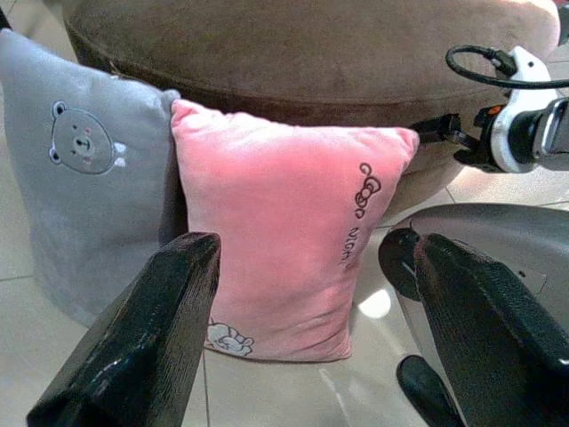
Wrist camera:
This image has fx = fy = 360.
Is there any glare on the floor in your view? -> Yes, a bright reflection
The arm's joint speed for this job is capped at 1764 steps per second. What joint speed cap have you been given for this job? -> 1764 steps per second
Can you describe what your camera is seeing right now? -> A pink pillow and a grey pillow stand on a light tiled floor against a large brown padded object, with dark gripper fingers in front and part of a robot arm at the right.
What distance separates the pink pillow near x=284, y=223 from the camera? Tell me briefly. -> 396 mm or so.
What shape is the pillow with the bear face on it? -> Roughly rectangular
